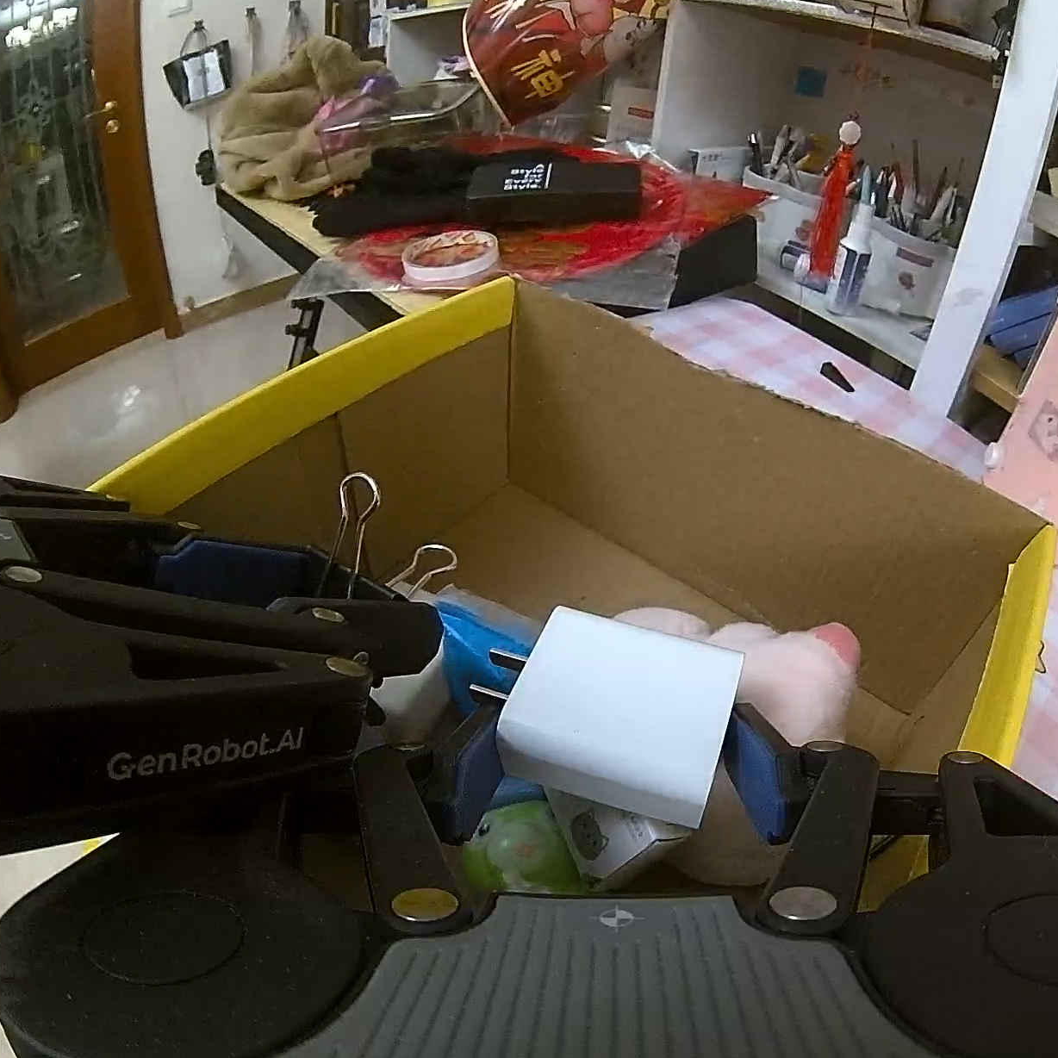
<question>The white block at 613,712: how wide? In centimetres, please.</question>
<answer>Approx. 4 centimetres</answer>
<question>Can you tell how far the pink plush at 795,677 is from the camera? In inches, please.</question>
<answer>Approx. 7 inches</answer>
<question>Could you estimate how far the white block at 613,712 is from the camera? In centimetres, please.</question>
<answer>Approx. 13 centimetres</answer>
